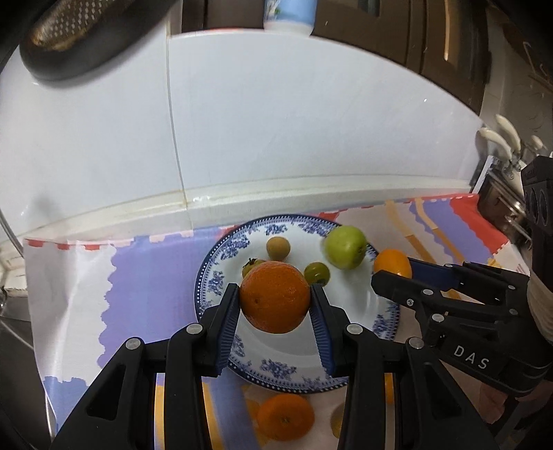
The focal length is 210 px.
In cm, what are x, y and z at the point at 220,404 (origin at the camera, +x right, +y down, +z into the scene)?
(-4.4, 13.9, 13.0)

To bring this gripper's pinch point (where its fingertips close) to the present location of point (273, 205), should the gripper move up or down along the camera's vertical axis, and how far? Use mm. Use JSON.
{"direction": "up", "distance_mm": 73}

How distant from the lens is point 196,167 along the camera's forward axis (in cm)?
22.7

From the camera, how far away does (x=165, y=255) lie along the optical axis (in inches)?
9.29

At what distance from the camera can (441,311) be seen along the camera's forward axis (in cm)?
8.1

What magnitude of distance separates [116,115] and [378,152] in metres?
0.350

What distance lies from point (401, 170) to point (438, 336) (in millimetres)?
336

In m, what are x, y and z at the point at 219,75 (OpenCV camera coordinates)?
(-0.054, -0.159, 0.163)

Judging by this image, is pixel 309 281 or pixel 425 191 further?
pixel 425 191

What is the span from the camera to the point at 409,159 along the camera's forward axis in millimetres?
302

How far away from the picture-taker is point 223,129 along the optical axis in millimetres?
205

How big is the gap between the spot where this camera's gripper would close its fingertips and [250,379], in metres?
0.082

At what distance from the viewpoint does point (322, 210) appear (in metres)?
0.305

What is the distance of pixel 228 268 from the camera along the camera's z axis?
0.226 m

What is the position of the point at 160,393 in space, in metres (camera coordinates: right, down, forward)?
(-0.098, 0.136, 0.125)

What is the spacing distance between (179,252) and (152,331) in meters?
0.102

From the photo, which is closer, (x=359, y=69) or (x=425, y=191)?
(x=359, y=69)

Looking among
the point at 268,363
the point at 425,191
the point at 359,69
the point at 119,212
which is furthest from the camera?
the point at 425,191

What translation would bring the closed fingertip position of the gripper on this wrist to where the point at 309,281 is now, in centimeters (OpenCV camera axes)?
(3.6, 1.2, 7.8)

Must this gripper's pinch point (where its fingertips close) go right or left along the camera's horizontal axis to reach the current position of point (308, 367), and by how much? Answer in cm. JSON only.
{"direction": "right", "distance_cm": 2.9}

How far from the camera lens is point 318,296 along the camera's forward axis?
0.099 m

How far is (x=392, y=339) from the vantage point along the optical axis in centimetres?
16.4

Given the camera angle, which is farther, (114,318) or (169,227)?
(169,227)

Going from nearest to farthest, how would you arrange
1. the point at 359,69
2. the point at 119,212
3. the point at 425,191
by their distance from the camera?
1. the point at 359,69
2. the point at 119,212
3. the point at 425,191

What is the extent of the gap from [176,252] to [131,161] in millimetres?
124

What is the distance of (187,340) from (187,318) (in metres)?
0.137

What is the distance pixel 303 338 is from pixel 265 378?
5.3 centimetres
